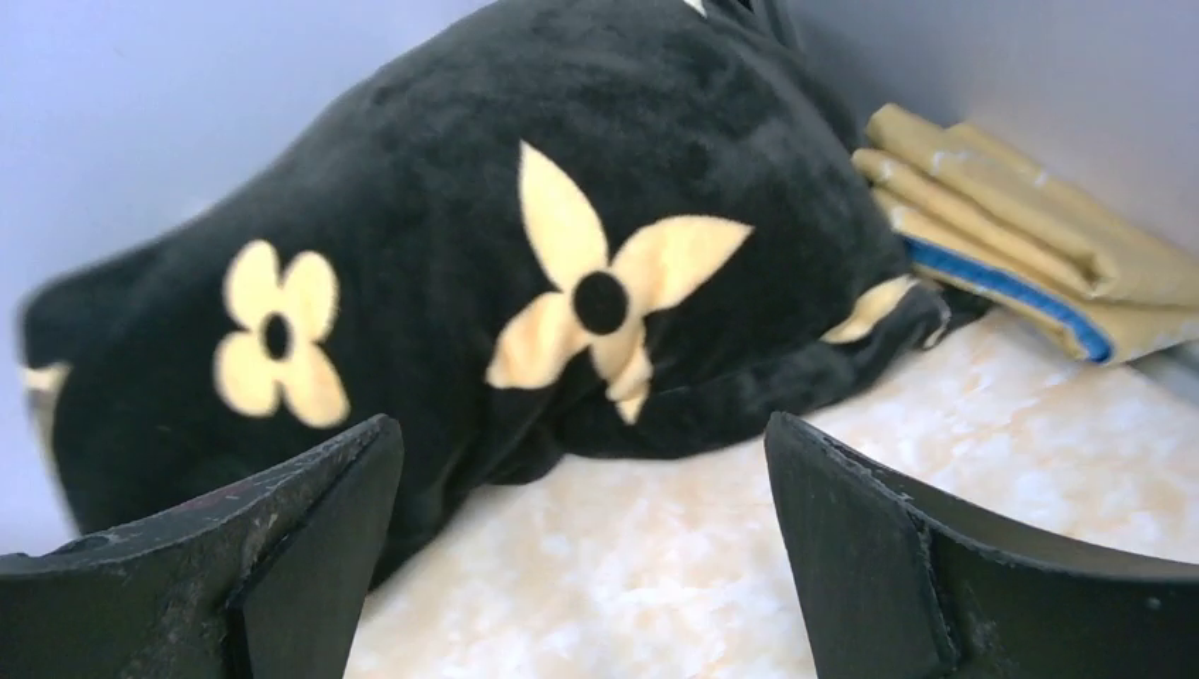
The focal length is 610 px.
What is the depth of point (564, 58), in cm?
34.3
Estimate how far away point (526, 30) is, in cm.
35.9
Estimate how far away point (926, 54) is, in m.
0.372
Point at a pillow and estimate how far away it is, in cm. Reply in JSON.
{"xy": [560, 255], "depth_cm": 32.5}
